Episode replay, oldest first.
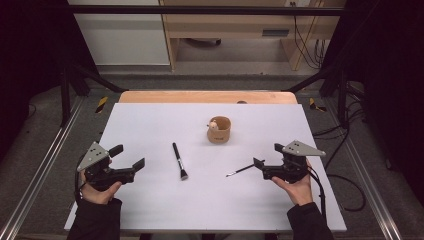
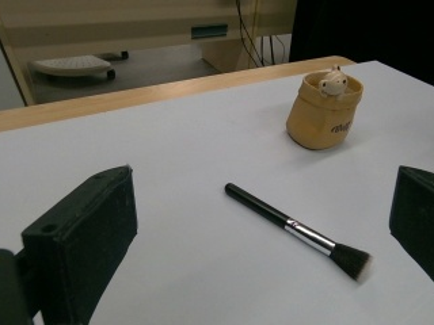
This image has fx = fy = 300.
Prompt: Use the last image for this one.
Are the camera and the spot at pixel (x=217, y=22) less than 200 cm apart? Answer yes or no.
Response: yes

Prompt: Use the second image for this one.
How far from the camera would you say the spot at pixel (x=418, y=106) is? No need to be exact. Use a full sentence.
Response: The distance between the lens and the spot at pixel (x=418, y=106) is 49 cm.

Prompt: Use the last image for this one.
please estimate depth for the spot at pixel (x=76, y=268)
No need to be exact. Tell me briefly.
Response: The depth of the spot at pixel (x=76, y=268) is 6 cm.

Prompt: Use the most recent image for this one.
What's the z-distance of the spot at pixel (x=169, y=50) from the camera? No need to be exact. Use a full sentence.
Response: Looking through the camera, the spot at pixel (x=169, y=50) is about 233 cm away.

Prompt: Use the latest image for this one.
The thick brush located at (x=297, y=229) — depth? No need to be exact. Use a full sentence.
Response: From the look of it, the thick brush located at (x=297, y=229) is 26 cm from the camera.

